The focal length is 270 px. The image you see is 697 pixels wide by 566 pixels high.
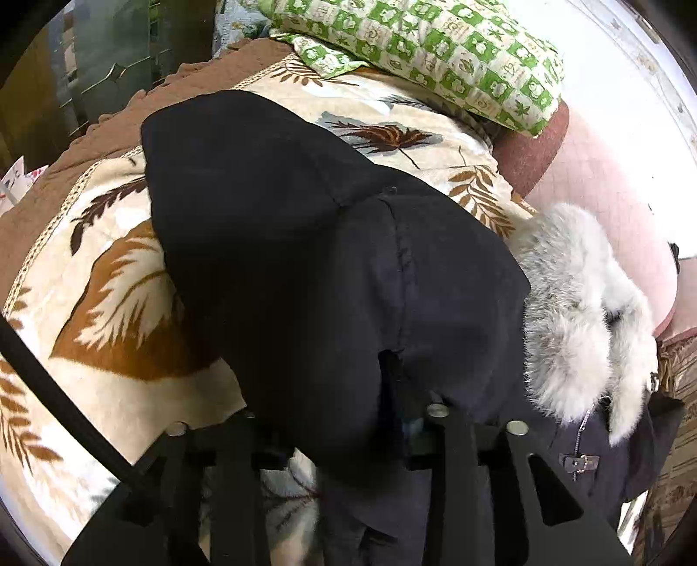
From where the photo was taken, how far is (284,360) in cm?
8.3

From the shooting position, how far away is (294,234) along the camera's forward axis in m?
0.128

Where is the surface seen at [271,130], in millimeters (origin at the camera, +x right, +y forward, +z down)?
(-58, 174, -123)

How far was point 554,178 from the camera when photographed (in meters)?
0.347

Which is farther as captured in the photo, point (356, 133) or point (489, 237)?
point (356, 133)

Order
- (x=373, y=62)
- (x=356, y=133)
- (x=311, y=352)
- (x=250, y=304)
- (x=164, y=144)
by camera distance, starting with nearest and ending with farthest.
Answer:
(x=311, y=352)
(x=250, y=304)
(x=164, y=144)
(x=356, y=133)
(x=373, y=62)

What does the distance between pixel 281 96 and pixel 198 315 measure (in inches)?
12.36

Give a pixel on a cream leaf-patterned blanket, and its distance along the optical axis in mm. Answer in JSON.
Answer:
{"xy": [131, 305], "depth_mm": 117}

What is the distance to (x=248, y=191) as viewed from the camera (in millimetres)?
143

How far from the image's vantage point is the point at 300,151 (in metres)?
0.165

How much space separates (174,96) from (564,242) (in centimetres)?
49.0

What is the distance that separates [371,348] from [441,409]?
1.23 inches

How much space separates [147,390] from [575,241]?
1.183 feet

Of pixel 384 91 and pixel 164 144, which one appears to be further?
pixel 384 91

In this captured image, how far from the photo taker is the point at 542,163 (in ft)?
1.130

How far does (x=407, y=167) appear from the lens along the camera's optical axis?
0.882 ft

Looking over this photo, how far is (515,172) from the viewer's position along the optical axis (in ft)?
1.260

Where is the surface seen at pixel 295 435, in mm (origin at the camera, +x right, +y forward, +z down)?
(-16, 76, 47)

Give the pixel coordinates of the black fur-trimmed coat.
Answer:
[305,261]
